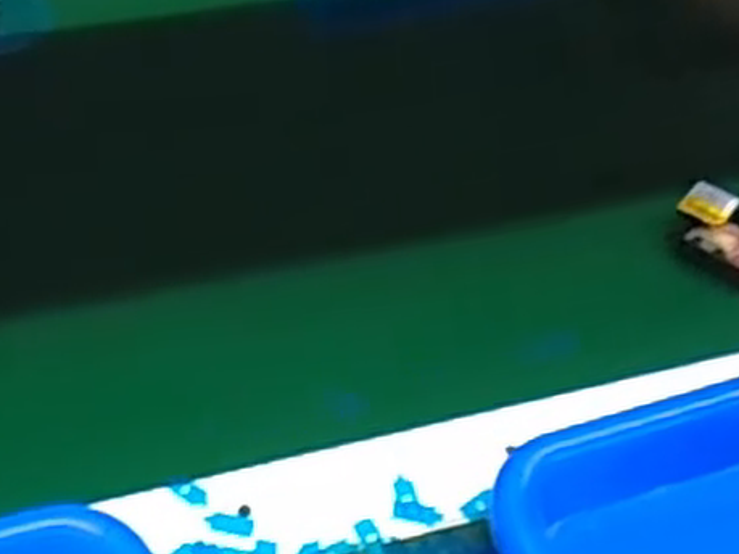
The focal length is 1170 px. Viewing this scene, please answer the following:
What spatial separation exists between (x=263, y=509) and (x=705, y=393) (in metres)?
0.154

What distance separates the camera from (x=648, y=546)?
0.388 m

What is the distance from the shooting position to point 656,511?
0.396 metres

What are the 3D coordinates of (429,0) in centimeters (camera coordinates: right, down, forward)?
(5.3, -24.6, 103.3)

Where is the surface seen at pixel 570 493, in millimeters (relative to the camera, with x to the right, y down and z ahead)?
(64, 69, 384)

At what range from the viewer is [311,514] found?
1.312 feet

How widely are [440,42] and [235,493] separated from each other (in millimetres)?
723

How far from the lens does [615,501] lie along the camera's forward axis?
39.1 centimetres

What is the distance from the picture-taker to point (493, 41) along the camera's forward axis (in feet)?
3.567

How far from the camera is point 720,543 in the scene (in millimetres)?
394

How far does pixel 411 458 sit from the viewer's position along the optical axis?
1.376 ft

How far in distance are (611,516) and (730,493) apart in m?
0.044

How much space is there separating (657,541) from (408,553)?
0.264 ft

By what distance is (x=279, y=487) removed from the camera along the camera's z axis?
16.02 inches

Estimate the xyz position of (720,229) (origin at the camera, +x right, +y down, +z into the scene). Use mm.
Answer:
(151, -21, 514)

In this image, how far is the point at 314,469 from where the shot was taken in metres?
0.414
